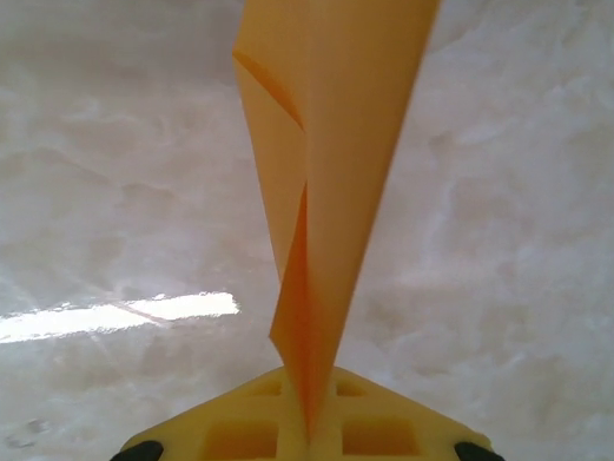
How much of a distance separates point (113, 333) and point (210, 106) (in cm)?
9.8

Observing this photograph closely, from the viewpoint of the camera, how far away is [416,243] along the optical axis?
21.2cm

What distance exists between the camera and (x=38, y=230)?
0.17m

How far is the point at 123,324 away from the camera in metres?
0.19

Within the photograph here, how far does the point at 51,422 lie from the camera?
0.19 m

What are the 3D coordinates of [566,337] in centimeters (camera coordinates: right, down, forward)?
(14.5, 6.0, 25.9)

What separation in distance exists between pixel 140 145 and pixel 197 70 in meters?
0.03

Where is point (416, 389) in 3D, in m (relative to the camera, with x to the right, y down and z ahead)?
(0.057, 0.082, 0.241)

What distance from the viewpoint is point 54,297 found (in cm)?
17.6

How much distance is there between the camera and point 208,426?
6.9 centimetres

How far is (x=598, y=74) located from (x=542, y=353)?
0.15 metres

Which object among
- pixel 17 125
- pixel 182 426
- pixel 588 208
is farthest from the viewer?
pixel 588 208

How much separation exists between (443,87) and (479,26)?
28 mm

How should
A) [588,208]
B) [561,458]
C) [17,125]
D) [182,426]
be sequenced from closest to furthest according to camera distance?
[182,426] < [17,125] < [588,208] < [561,458]

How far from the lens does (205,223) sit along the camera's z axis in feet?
0.60

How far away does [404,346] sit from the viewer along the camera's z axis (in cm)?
22.9

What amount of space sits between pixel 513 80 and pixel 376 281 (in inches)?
4.19

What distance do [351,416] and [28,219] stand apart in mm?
145

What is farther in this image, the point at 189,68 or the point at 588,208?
the point at 588,208

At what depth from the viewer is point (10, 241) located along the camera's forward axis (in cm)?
16.5

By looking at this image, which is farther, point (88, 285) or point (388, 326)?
point (388, 326)

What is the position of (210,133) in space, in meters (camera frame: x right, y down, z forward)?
(-0.036, -0.036, 0.172)

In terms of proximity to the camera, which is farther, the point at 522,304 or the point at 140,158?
the point at 522,304
